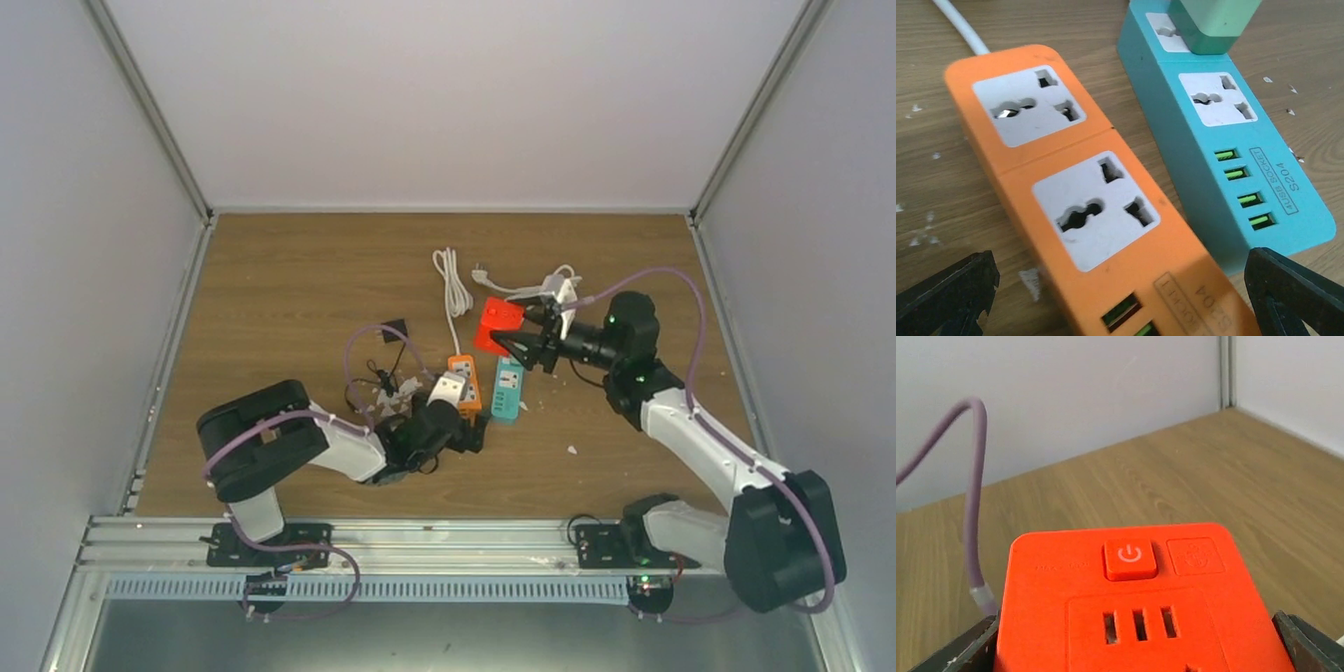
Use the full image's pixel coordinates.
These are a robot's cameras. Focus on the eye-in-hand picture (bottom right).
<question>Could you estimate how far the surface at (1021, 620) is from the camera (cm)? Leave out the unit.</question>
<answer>7.9</answer>
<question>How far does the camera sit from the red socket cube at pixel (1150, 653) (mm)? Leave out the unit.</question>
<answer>74</answer>
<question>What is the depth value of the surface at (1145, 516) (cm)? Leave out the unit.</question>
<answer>54.9</answer>
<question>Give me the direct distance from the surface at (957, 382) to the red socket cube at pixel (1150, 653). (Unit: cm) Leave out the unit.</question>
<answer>68.7</answer>
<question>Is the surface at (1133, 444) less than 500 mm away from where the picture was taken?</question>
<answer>No.</answer>
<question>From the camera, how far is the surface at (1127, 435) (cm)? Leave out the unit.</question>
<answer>81.8</answer>
